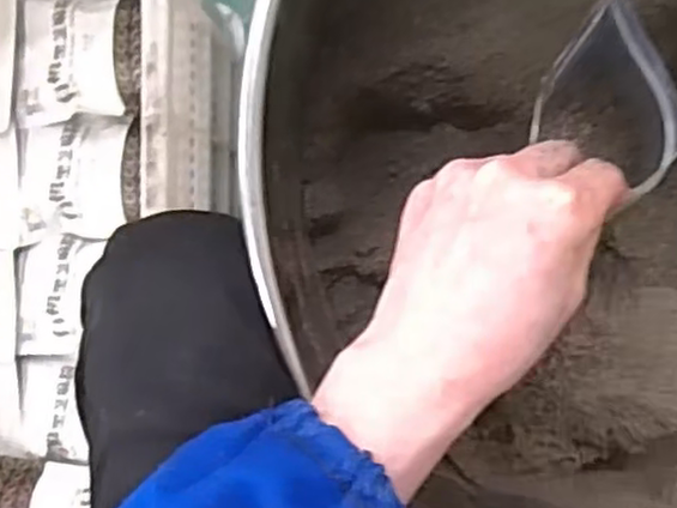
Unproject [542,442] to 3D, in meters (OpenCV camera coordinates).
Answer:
(0.133, 0.125, 0.562)

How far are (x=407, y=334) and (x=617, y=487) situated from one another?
0.360 meters

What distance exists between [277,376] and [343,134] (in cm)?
23.1

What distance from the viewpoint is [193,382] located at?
1.176ft

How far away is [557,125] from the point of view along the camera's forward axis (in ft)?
1.645

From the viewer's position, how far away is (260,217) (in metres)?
0.376

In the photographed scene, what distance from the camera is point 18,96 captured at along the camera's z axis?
0.762 meters

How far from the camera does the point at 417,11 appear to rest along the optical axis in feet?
1.808

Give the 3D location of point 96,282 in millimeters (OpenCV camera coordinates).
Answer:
(-115, 13, 394)

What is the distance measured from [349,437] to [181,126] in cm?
34.5

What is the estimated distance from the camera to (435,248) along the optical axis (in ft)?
1.105

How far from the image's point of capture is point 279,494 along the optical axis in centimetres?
29.7

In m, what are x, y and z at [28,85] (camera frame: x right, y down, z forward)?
(-0.284, -0.153, 0.761)

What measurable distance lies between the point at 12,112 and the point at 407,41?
0.403 metres

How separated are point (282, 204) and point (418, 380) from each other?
0.783ft

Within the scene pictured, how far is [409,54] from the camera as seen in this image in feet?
1.834

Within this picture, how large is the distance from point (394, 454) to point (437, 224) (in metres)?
0.092

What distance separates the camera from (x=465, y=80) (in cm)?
58.2
